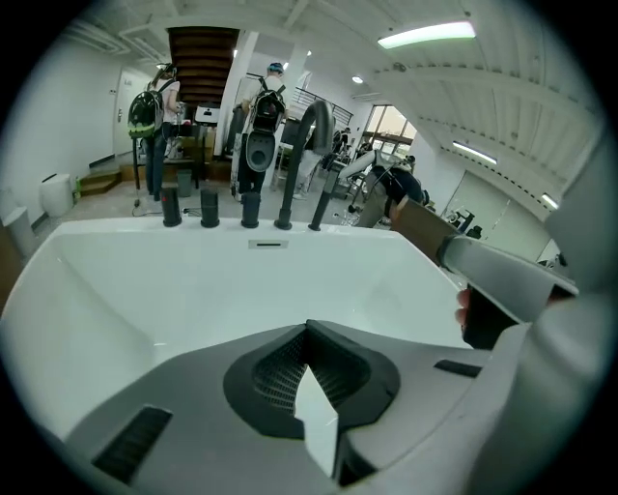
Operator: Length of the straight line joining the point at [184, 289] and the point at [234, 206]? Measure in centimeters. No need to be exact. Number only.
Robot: 151
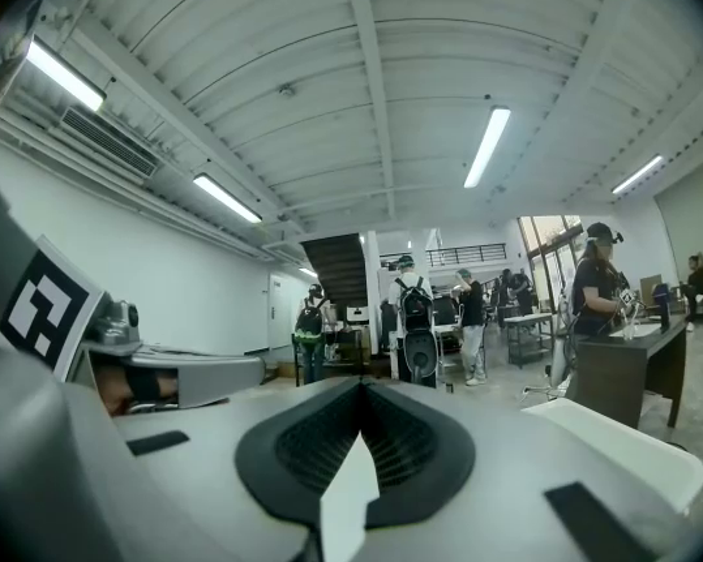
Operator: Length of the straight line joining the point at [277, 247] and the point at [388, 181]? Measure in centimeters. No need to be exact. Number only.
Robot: 291
